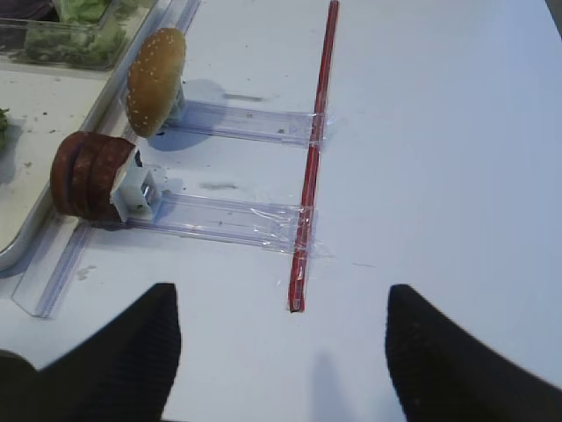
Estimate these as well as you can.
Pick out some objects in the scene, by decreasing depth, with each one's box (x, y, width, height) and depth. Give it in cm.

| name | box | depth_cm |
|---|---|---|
| clear plastic container | [0, 0, 156, 70] | 41.4 |
| white tray | [0, 0, 170, 271] | 40.5 |
| clear plastic strip | [164, 101, 150, 47] | 40.0 |
| green lettuce | [0, 109, 9, 43] | 36.5 |
| sesame burger bun | [126, 28, 60, 110] | 32.4 |
| red strip | [288, 0, 51, 313] | 31.1 |

